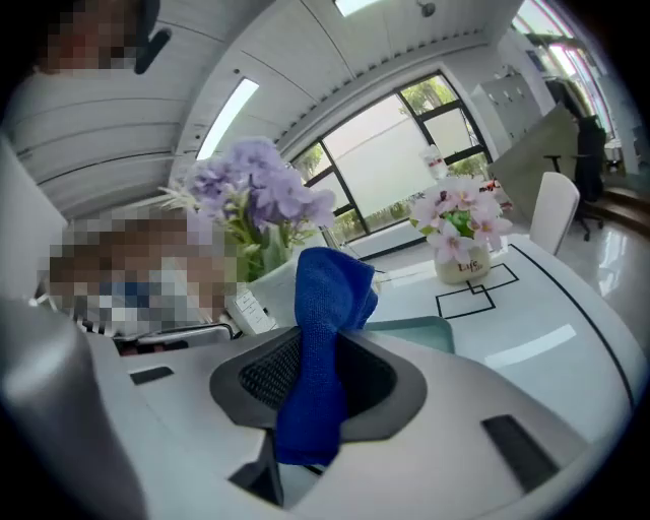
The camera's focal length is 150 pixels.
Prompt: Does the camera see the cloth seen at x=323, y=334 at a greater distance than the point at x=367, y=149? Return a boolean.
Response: false

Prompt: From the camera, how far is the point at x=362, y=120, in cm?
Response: The point at x=362, y=120 sits about 221.3 cm away.

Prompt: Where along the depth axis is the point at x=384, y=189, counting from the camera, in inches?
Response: Roughly 102.8 in.

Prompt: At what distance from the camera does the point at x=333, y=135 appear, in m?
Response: That's 2.539 m.

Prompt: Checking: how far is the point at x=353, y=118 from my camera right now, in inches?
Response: Roughly 88.4 in.

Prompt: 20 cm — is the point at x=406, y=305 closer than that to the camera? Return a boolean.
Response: false

